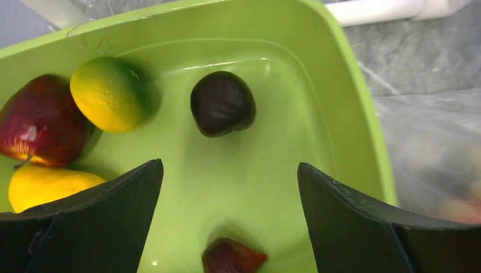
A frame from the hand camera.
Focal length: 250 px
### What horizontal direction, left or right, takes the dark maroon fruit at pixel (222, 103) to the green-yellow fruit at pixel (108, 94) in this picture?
left

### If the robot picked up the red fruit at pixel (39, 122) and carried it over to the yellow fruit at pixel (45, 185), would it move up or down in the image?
down

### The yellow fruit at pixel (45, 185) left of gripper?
yes

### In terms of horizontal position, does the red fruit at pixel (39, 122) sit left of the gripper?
yes

